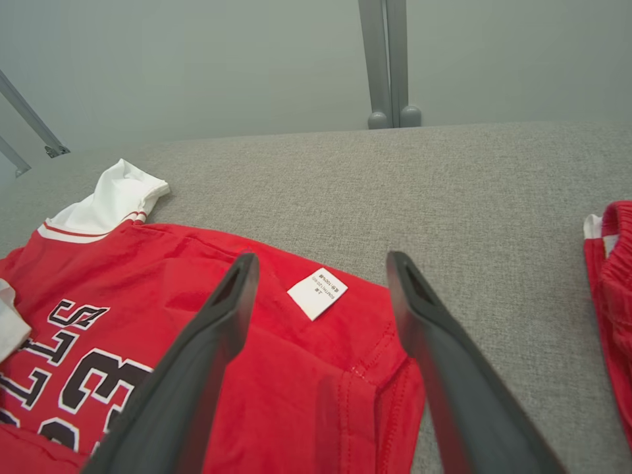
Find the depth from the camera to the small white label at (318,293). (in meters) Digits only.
0.199

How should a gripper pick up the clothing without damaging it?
Pinch a loose fold gently and lift slowly.

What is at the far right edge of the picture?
It is a bunched-up piece of red fabric with a bit of white on it.

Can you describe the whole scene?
A red piece of clothing with white trim and black-and-white lettering lies spread on a grey textured surface, with more red fabric off to one side. Two dark gripper fingers reach in from the bottom of the view. Behind the surface are a plain pale grey backdrop and some grey metal posts.

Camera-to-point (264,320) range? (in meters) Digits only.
0.197

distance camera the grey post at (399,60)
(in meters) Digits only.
0.518

